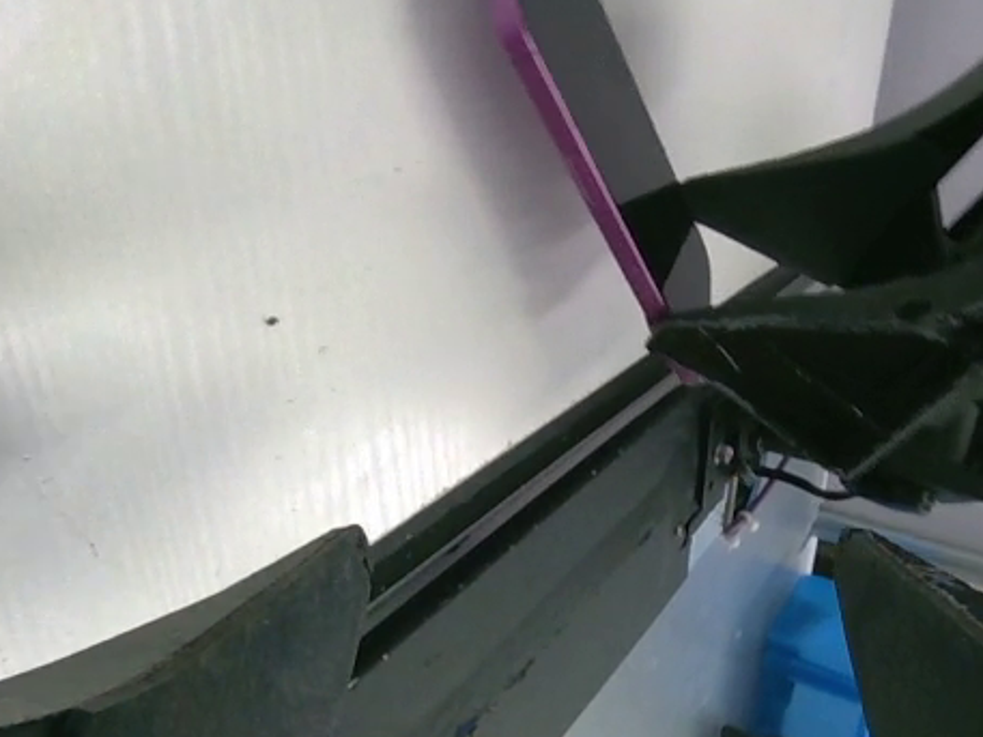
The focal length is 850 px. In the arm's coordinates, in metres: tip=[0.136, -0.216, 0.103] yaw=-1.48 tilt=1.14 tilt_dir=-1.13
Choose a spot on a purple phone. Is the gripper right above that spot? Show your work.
Purple phone: at (553, 31)
Where the gripper would land: (223, 426)
Error right in the picture: about 0.110 m
Error up in the picture: about 0.068 m
Picture right, in the arm's axes = (cos(yaw), sin(yaw)) = (cos(-1.48), sin(-1.48)) = (0.091, -0.996)
Picture up, in the arm's axes = (-sin(yaw), cos(yaw)) = (0.996, 0.091)
Move = error right * picture right + error up * picture up = 0.110 * (0.091, -0.996) + 0.068 * (0.996, 0.091) = (0.078, -0.103) m
New position = tip + move = (0.136, -0.216) + (0.078, -0.103) = (0.214, -0.319) m
Distance to move = sqrt(0.078^2 + (-0.103)^2) = 0.129 m
Lined up (within 0.02 m)? 0.129 >= 0.02, so no
